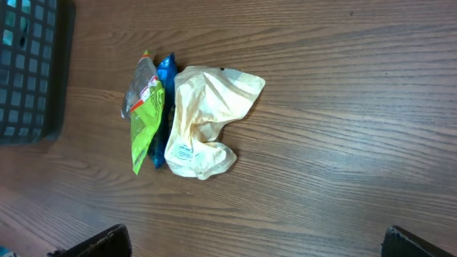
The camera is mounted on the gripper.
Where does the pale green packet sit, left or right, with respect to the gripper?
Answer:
Left
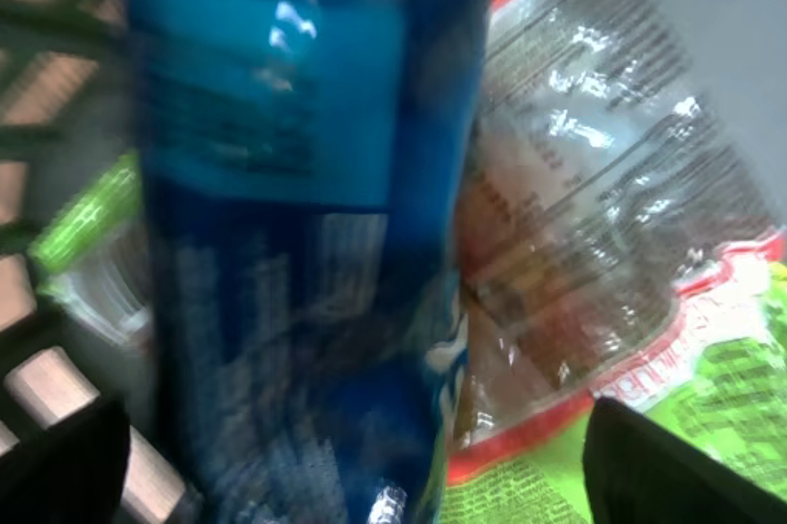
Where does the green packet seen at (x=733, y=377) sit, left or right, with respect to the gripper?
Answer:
Right
